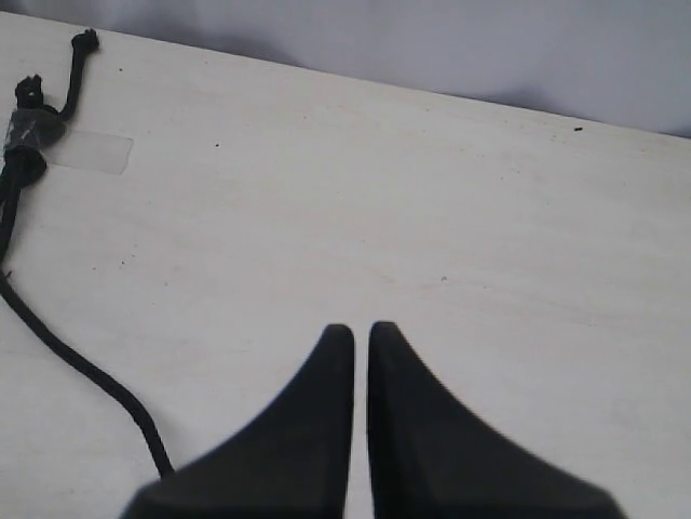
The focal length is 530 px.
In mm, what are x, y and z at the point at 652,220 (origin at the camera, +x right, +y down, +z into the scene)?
(228, -13, 397)

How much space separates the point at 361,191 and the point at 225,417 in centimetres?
17.5

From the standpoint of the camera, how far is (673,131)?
0.449 metres

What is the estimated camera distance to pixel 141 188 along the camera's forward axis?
0.357 m

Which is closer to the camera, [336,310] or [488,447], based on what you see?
[488,447]

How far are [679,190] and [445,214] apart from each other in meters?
0.192

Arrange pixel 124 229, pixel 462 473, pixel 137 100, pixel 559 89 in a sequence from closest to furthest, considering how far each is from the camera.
pixel 462 473 → pixel 124 229 → pixel 137 100 → pixel 559 89

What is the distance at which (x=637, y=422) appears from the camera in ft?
1.040

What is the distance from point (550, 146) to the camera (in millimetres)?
421

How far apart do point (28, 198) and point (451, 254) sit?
0.277 meters

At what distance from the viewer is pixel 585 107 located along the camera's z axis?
0.437 m

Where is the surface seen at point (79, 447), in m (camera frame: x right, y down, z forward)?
(-0.136, 0.107, 0.275)

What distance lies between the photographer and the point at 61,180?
1.159 feet

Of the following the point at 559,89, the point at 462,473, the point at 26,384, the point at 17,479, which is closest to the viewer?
the point at 462,473

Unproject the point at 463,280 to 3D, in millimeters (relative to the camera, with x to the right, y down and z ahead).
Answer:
(79, 28, 351)

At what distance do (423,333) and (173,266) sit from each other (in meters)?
0.161

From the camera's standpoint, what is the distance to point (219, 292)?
1.072ft

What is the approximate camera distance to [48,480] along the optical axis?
266 millimetres

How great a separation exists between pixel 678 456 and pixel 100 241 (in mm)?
367

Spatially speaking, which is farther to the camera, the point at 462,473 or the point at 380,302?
the point at 380,302

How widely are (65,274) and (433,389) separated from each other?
0.297 m

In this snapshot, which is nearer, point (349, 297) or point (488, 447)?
point (488, 447)

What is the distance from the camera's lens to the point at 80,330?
305 mm
